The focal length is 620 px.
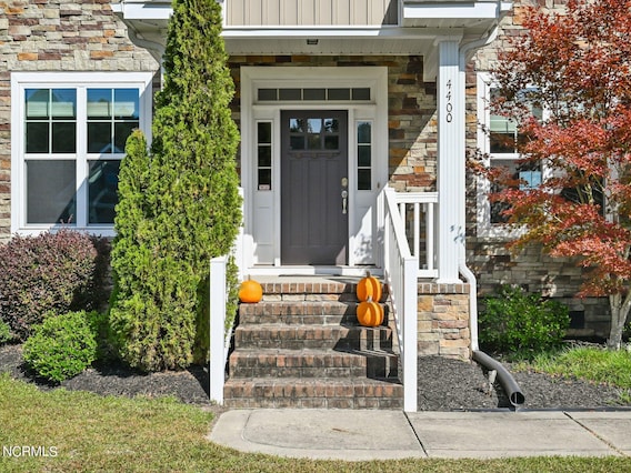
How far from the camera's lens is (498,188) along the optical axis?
775cm

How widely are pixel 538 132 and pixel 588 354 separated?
2.32 meters

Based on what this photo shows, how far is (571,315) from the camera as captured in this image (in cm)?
773

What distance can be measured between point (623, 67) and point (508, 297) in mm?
2846

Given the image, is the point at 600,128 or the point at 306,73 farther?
the point at 306,73

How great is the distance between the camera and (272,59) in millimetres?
7693

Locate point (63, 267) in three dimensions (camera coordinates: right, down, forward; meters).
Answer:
(-2.80, 0.34, 6.94)

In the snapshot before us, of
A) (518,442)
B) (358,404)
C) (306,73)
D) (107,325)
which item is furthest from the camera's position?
(306,73)

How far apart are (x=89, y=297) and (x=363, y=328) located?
329 cm

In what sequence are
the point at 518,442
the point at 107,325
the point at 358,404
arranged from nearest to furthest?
the point at 518,442 → the point at 358,404 → the point at 107,325

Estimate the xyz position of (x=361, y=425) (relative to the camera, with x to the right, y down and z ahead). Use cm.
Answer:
(34, 140, 461)

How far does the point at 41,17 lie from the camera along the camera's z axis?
7824mm

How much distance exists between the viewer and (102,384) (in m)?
5.49

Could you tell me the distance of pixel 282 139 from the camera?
783 centimetres

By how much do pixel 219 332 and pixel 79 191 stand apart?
3.73m

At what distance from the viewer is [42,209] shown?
793 centimetres

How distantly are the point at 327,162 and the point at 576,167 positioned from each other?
291 cm

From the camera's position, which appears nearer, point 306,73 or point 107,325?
point 107,325

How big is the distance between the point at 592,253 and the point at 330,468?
11.8 ft

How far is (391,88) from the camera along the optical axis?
7.72 meters

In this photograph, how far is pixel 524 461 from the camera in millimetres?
3819

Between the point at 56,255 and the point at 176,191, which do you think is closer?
the point at 176,191

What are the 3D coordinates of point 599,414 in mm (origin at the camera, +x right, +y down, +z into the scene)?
(2231, 1402, 4914)
